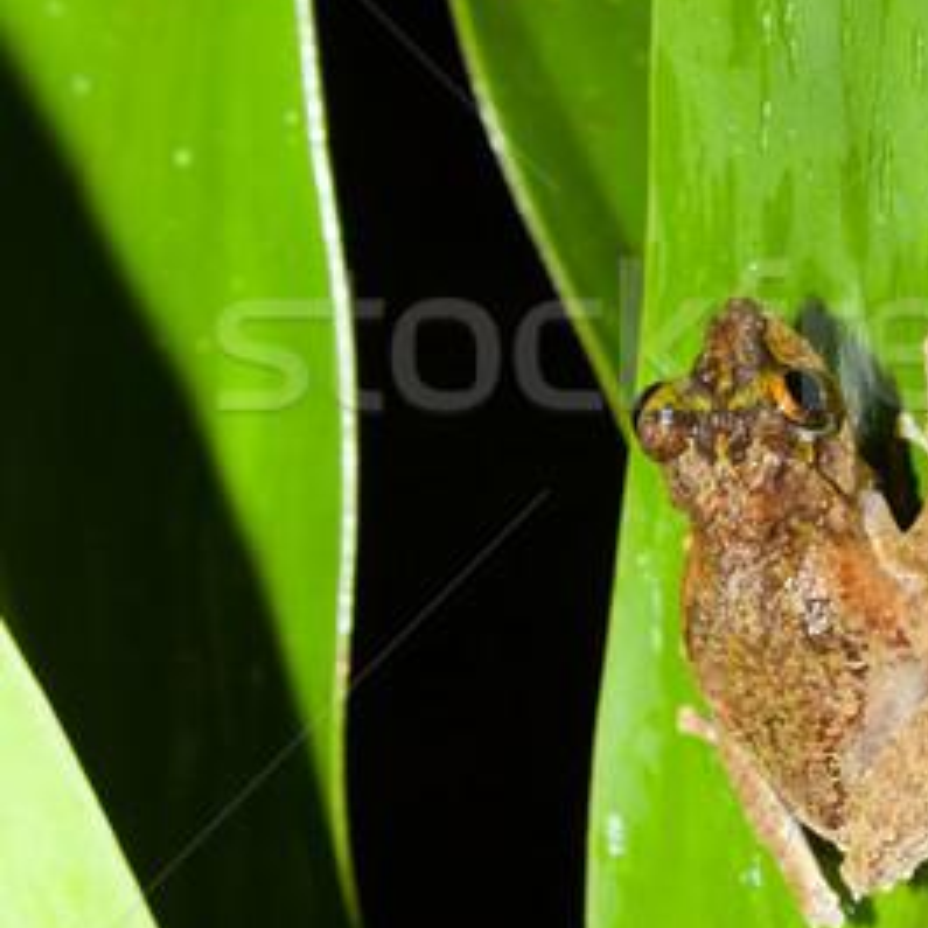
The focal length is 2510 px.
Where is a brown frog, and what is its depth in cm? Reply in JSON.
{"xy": [824, 607], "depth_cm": 13.8}
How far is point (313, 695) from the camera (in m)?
0.139
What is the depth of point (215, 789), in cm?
13.9
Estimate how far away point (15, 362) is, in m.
0.140
